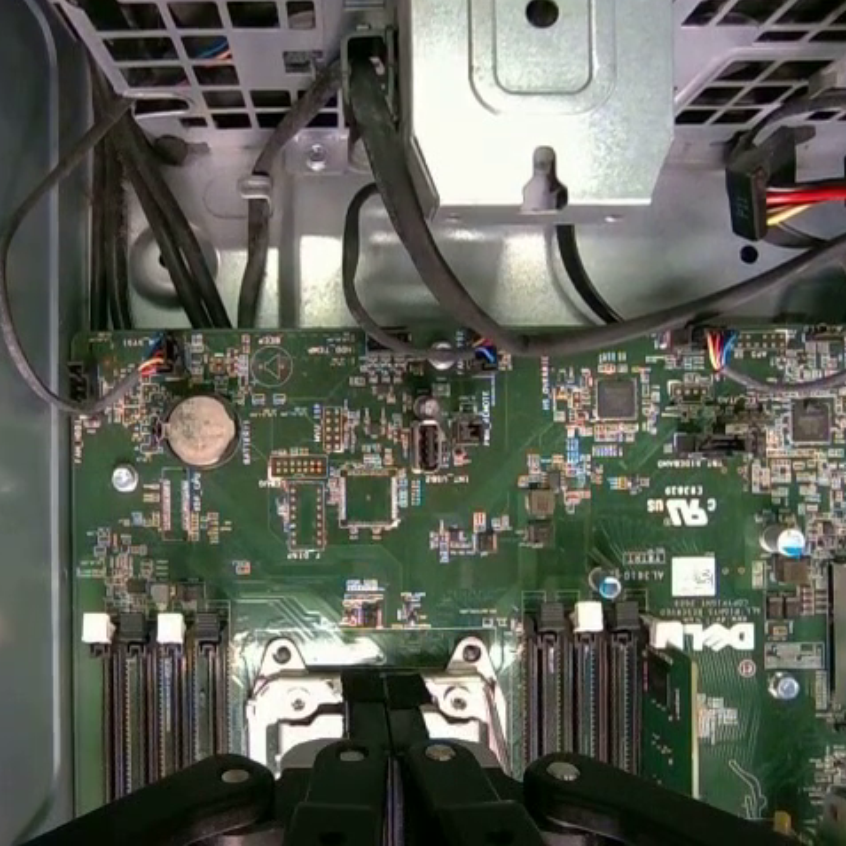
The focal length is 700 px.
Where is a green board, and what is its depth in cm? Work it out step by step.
Position in the image: (337, 548)
Edges: (73, 488), (829, 600)
Apparent size = sqrt((829 - 73)^2 + (600 - 488)^2) = 764 px
Real size: about 22.8 cm
Distance = focal length * real size / apparent size = 700 * 22.8 / 764 = 20.9 cm
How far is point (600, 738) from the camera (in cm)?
20.3
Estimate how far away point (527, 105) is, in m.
0.127
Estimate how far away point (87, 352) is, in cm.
20.9
